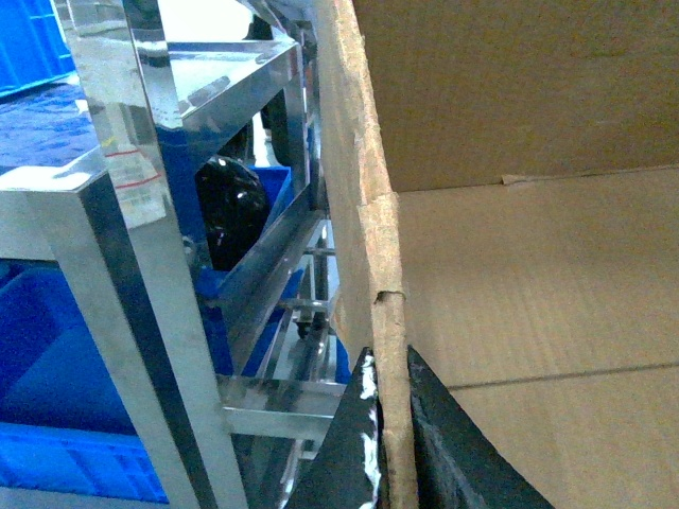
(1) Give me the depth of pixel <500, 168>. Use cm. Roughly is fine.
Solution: 32
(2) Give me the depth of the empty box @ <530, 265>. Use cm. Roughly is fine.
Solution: 31
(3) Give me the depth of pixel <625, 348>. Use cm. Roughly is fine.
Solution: 27
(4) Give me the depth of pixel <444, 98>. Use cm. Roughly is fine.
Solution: 25
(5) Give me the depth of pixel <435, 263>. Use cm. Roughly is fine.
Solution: 31
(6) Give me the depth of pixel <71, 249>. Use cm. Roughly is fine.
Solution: 31
